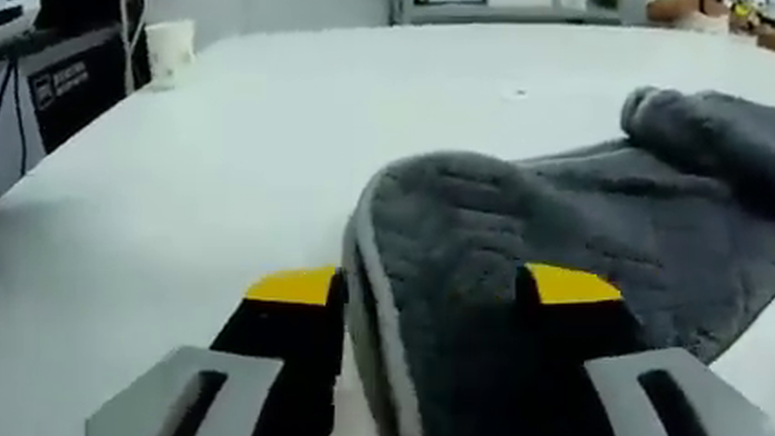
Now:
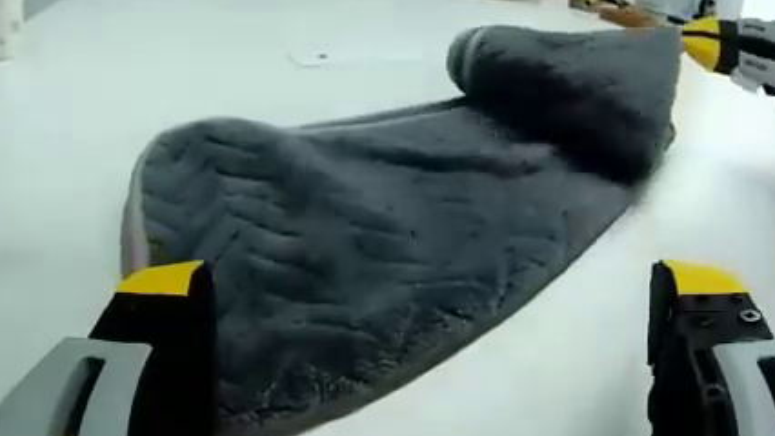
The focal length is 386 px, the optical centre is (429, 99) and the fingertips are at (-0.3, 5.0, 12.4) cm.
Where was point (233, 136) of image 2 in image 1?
[470, 169]
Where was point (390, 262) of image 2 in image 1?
[645, 289]
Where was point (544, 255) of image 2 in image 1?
[770, 282]
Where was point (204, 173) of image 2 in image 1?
[440, 207]
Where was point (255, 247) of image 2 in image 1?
[509, 280]
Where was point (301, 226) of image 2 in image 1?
[553, 258]
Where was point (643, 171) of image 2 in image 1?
out of view
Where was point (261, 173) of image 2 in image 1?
[503, 207]
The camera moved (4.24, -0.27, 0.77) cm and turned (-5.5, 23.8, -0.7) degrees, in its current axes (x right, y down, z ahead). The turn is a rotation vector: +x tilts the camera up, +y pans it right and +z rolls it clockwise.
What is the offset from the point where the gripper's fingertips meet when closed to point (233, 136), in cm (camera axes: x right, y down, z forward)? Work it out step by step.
In image 1: (470, 169)
Lens distortion: too large to triangulate
Depth ≈ 18.4 cm
Right of the camera ≈ -10.3 cm
Down from the camera ≈ 1.9 cm
From the fingertips = (right, down, depth) - fingertips = (-10.3, 1.9, 18.4) - (-0.3, 5.0, 12.4) = (-10.0, -3.1, 6.0) cm
If I closed now, would that point be between the fingertips? no
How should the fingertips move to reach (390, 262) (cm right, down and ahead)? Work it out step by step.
In image 1: (645, 289)
Lens distortion: too large to triangulate
Depth ≈ 14.6 cm
Right of the camera ≈ -1.6 cm
Down from the camera ≈ 6.6 cm
From the fingertips = (right, down, depth) - fingertips = (-1.6, 6.6, 14.6) - (-0.3, 5.0, 12.4) = (-1.3, 1.6, 2.2) cm
If I closed now, would that point be between the fingertips? no
